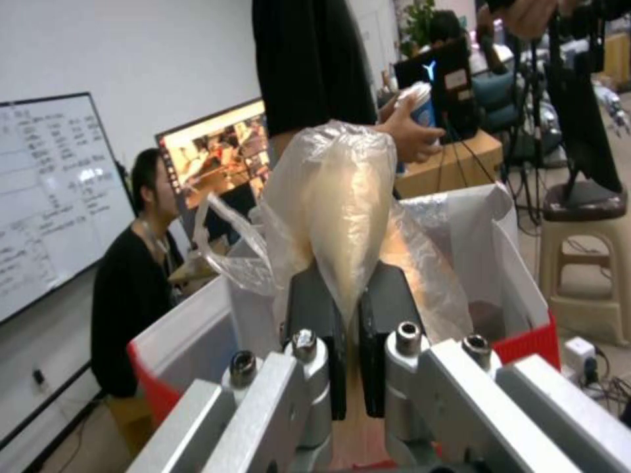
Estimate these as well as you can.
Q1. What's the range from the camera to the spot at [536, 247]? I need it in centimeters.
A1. around 206.9 centimeters

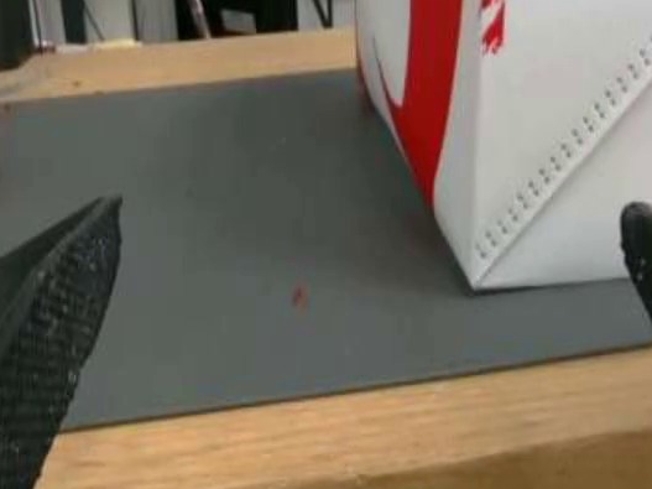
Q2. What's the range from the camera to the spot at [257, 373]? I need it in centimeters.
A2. around 19.1 centimeters

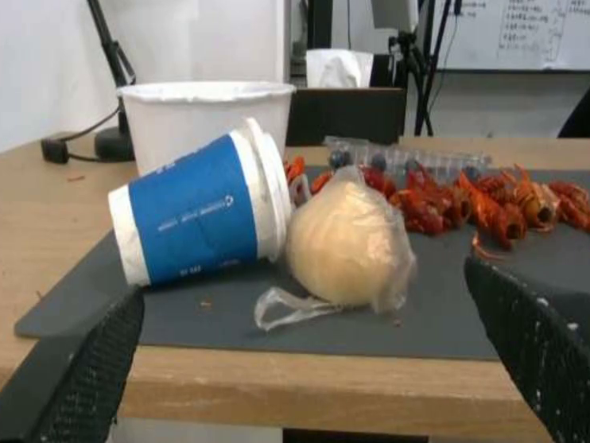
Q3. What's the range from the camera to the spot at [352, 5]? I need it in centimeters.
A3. around 249.5 centimeters

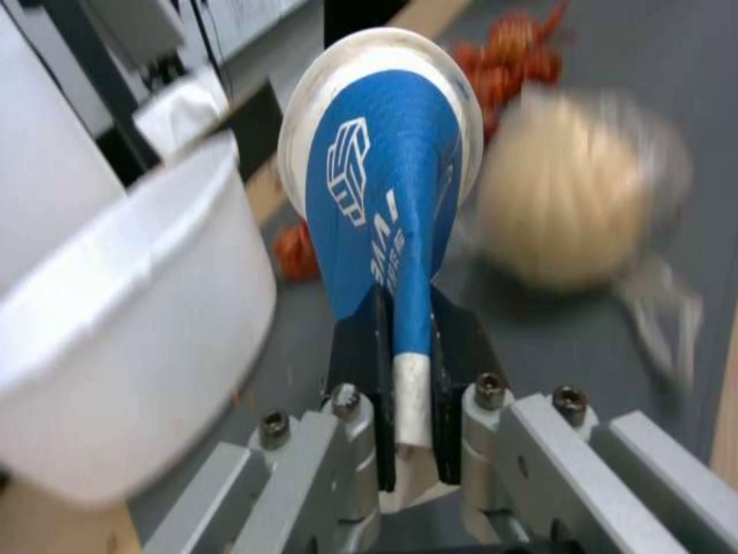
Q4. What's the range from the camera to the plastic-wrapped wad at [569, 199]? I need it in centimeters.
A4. around 16.3 centimeters

